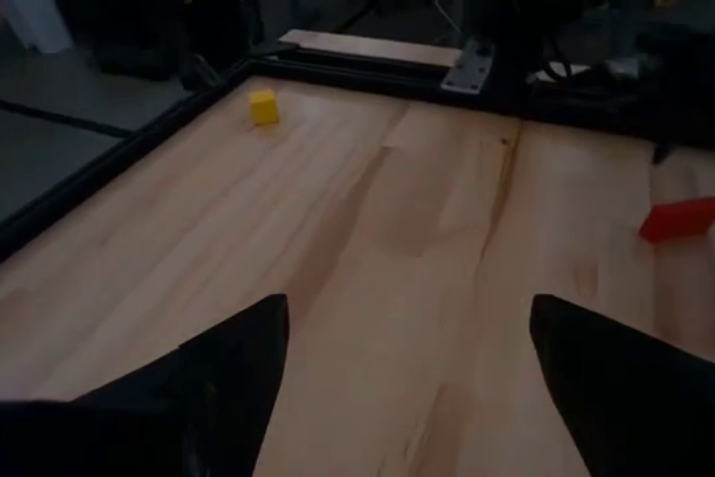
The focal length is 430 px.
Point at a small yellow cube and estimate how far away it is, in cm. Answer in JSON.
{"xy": [261, 98], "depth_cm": 52.1}
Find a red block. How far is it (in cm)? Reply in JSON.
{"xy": [682, 219], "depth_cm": 36.3}
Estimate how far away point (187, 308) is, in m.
0.33
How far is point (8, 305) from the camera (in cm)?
33.8
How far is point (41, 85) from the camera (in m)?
2.58
